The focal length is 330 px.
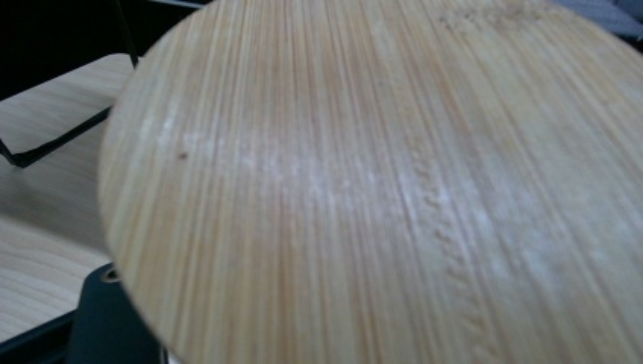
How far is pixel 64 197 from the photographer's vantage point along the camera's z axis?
319 mm

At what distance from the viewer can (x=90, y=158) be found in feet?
1.177

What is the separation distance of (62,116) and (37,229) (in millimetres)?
194

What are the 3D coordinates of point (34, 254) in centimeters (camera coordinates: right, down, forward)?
(-23.8, 6.0, 27.2)

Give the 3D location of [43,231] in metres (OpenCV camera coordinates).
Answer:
(-0.245, 0.043, 0.289)

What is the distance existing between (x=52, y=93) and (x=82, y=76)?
5.8cm

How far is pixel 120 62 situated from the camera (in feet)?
1.777

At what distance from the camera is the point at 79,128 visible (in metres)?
0.392

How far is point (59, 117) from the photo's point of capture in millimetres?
414

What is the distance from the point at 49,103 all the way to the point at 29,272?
0.283 meters

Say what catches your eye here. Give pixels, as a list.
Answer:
- bamboo lid (395, 182)

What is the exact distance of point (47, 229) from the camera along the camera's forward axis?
0.954 feet

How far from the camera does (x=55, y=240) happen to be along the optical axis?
0.282m

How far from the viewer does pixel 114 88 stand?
474 mm
